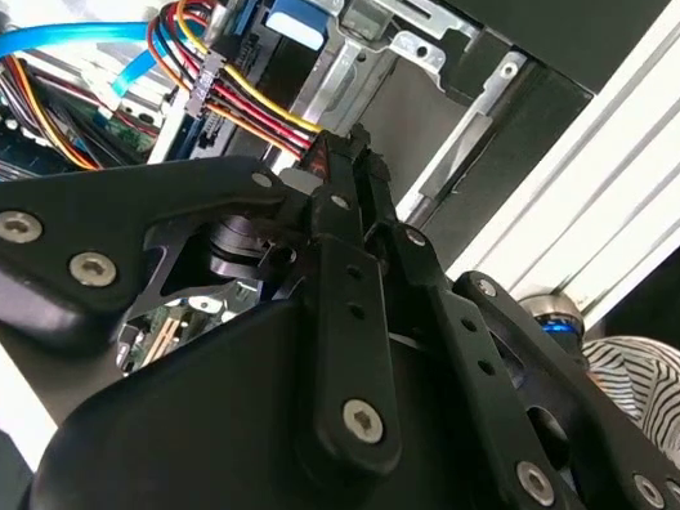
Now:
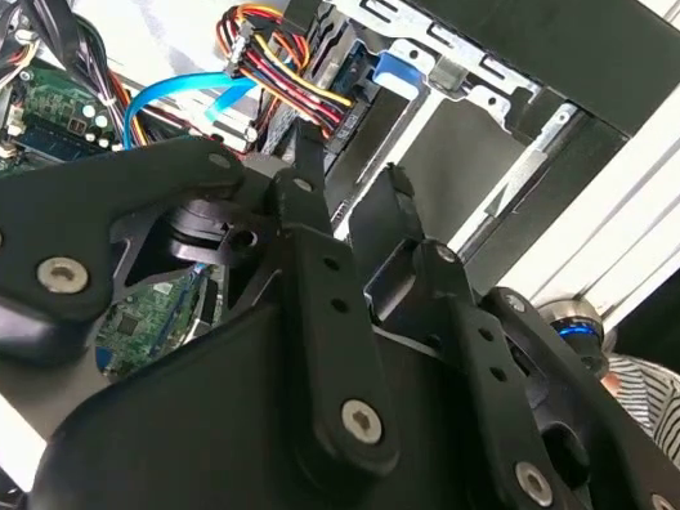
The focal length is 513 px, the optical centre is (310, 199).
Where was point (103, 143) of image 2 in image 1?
[12, 125]
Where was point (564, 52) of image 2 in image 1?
out of view
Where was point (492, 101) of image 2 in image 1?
[422, 51]
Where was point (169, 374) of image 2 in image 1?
on the gripper
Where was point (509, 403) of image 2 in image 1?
on the gripper
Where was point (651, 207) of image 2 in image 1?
[633, 193]
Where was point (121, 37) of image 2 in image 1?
[29, 4]
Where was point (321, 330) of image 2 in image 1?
on the gripper
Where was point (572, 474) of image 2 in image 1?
on the gripper
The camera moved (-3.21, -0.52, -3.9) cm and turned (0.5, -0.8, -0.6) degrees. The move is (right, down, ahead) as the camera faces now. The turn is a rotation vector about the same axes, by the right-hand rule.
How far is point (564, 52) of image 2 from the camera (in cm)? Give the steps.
Same point in image 1: out of view, so can't triangulate
Estimated depth: about 16.5 cm
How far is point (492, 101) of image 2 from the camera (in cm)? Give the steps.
Same point in image 1: (422, 51)
Lens distortion: small
Corrected for the turn = (422, 51) rotated by (-0.5, 0.8, 0.6) degrees = (431, 57)
Shift in x = 431 - 492 = -61 px
Pixels from centre = 431 - 310 = 121 px
Depth = (focal length * move right - pixels from centre * move ahead) / shift = (513 * (-3.21) - 121 * (-3.9)) / (-61) = (-1646.73 - (-471.9)) / (-61) = -1174.83 / (-61) = 19.3 cm
